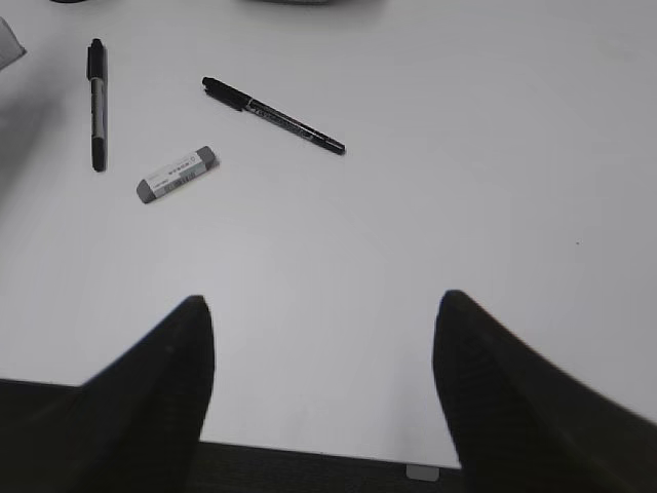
Operator: Along the gripper's forward direction, how far do the fingertips have left to the eraser at (177,172) in centimeters?
Robot: 27.2
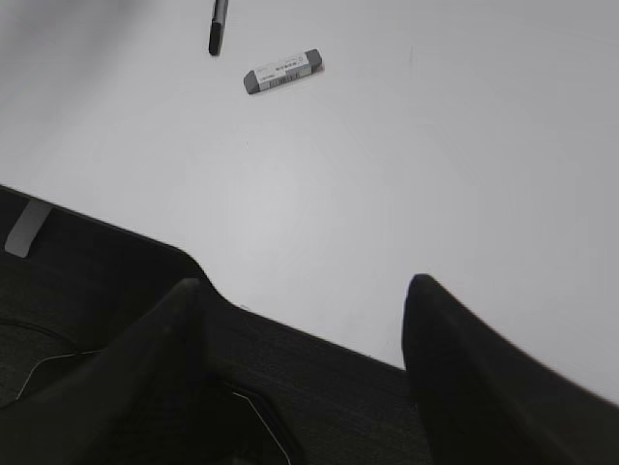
Operator: Along the gripper's forward direction, how far do the fingertips have left to the eraser at (282,72) in centimeters?
Robot: 29.0
